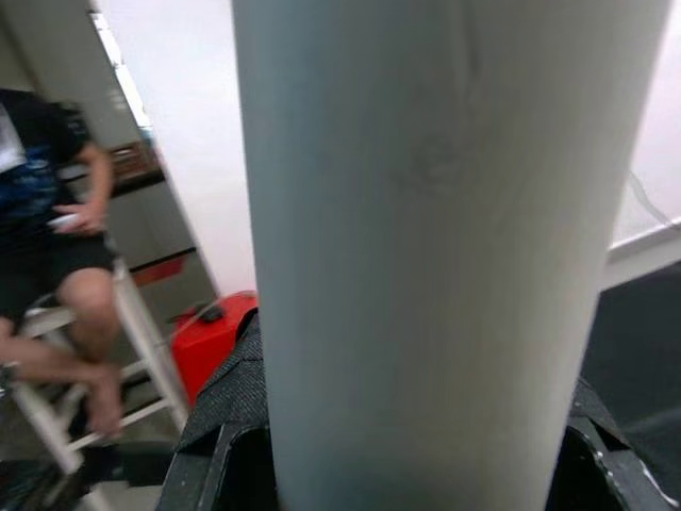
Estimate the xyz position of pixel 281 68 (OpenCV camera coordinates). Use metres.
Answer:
(-0.006, -0.019, 0.043)

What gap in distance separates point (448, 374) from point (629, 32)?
40 millimetres

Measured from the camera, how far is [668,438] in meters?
0.28

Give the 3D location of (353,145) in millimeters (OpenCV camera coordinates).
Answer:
(1, -11, 43)

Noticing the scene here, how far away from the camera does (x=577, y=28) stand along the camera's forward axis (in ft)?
0.13

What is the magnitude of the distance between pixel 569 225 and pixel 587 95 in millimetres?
13

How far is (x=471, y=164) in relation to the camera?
4.3cm

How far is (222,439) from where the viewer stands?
61mm

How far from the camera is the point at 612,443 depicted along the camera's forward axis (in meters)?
0.06

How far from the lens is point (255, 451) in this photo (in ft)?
0.20

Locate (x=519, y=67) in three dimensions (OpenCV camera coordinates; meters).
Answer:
(0.017, -0.017, 0.040)

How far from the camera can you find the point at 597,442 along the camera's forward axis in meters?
0.06

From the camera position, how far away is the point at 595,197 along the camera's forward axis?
0.152 ft

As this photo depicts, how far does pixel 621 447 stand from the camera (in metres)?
0.06

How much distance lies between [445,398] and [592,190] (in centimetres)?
2.9

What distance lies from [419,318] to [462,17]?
31 mm

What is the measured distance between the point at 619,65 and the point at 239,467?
2.64 inches
